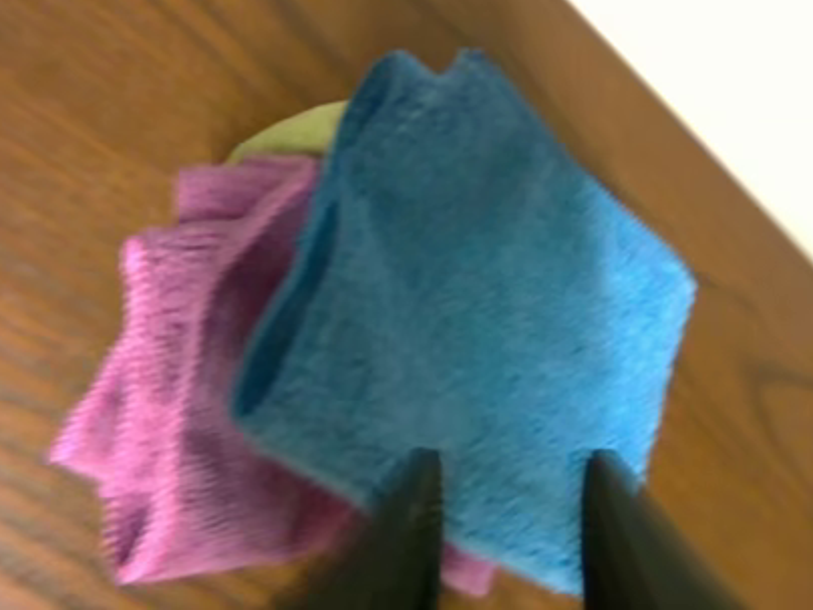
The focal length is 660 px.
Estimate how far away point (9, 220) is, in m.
0.22
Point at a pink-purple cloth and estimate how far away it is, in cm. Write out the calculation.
Location: (212, 510)
Opposite edges: (174, 226), (213, 570)
Size in the image = √((213 − 174)² + (570 − 226)²) = 346 px
Physical size ≈ 9.4 cm
Depth = focal length × physical size ÷ size in the image = 660 × 9.4 ÷ 346 = 17.9 cm
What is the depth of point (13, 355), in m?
0.22
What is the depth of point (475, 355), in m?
0.20
